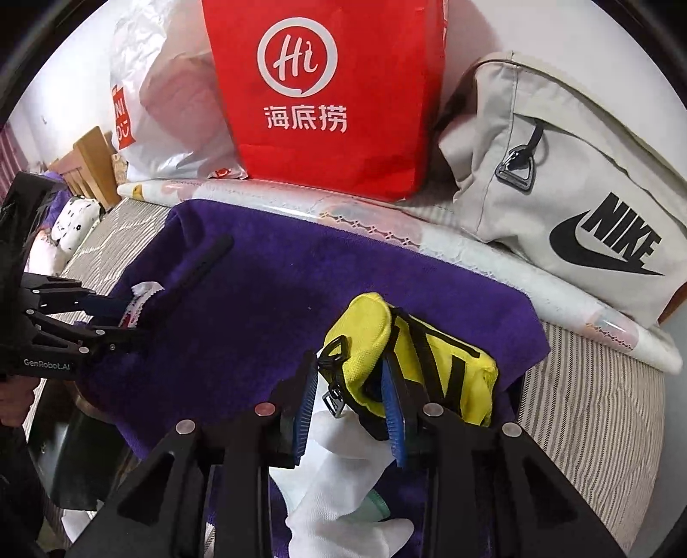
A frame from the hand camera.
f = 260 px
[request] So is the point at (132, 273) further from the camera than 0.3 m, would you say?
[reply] no
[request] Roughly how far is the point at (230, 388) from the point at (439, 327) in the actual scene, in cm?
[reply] 15.5 cm
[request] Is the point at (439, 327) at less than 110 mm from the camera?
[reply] no
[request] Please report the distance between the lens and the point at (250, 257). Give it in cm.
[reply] 22.6 cm
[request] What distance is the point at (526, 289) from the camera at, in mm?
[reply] 167 mm
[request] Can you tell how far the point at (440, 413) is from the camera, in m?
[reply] 0.072 m
